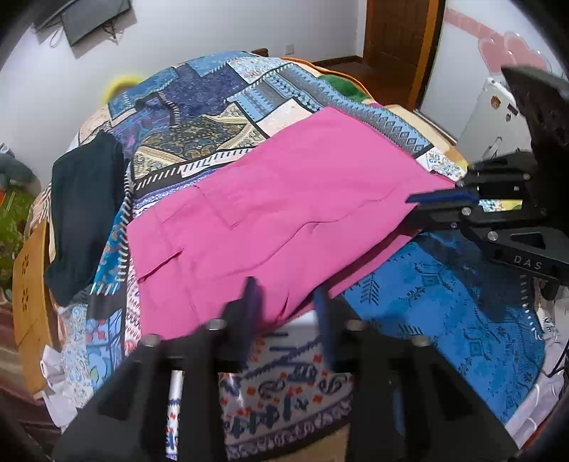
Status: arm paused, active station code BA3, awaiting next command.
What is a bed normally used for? It is used for sleeping or resting.
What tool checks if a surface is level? A spirit level
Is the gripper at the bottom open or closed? The gripper is open, with a gap between its fingers.
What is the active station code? BA3
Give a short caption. Robot grippers over clothing on a bed
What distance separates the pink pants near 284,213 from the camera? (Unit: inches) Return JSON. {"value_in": 7.2}
